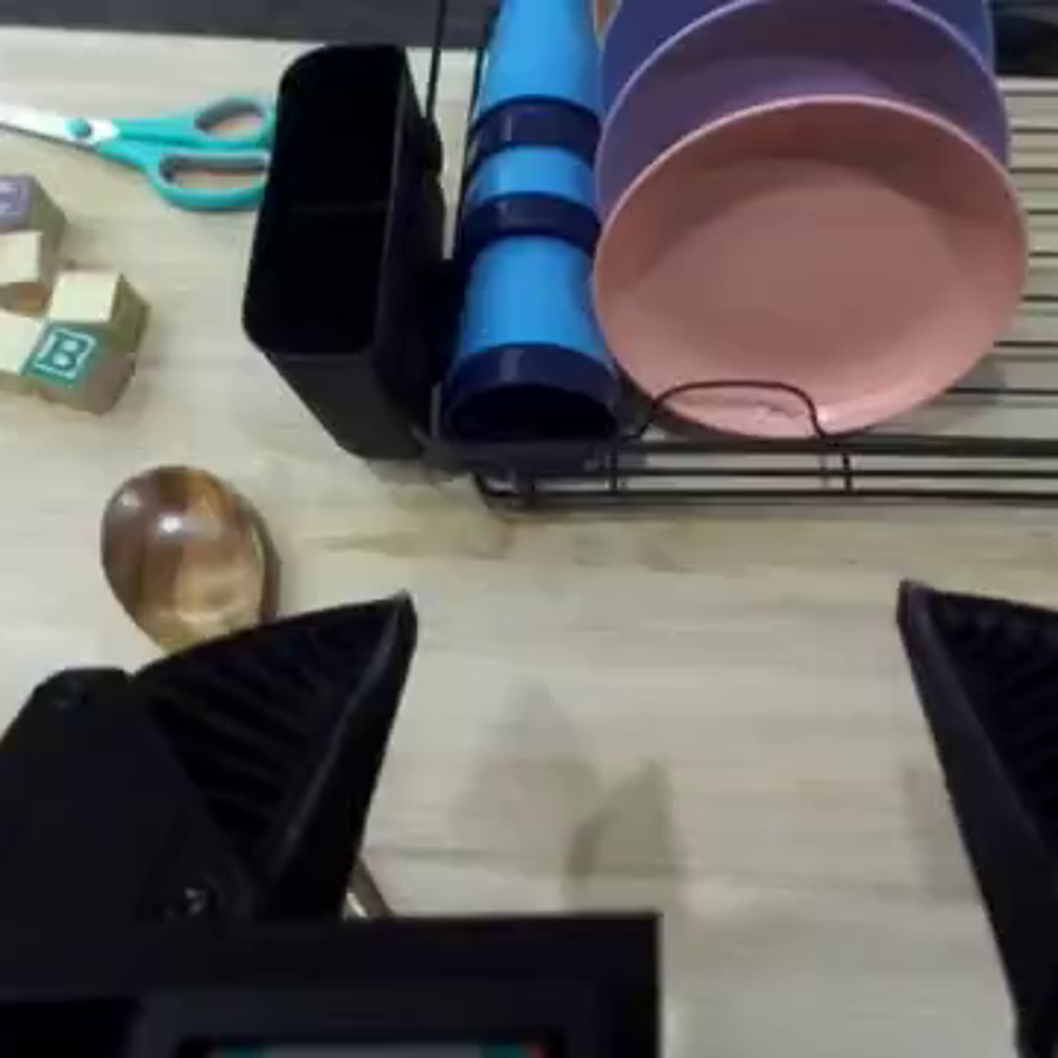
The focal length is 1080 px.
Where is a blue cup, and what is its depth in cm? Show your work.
Location: (533, 368)
Endpoints: (530, 236), (530, 439)
Size in pixels = 439 - 236 = 203 px
True size: about 9.0 cm
Distance from the camera = focal length * true size / size in pixels = 1080 * 9.0 / 203 = 47.9 cm
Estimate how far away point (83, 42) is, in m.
0.641
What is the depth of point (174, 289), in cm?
57.1
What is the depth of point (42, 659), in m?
0.494
